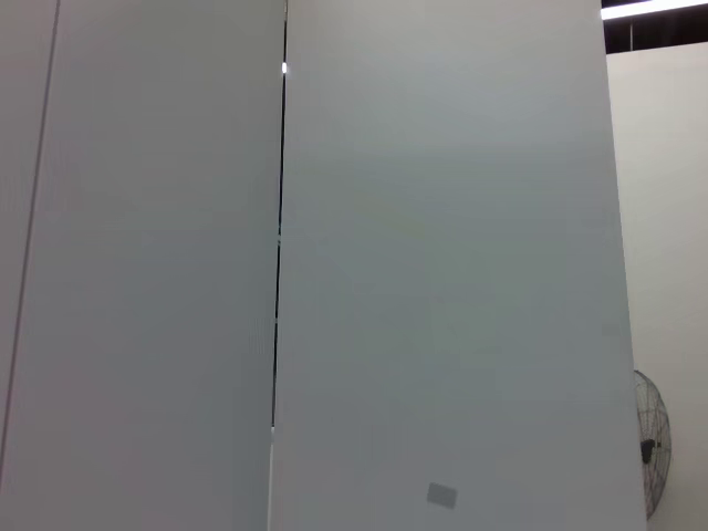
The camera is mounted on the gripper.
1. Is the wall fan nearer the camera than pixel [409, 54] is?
no
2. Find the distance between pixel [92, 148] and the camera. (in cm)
The distance from the camera to pixel [92, 148] is 52.2cm.
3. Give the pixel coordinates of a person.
I don't see any person in this image.
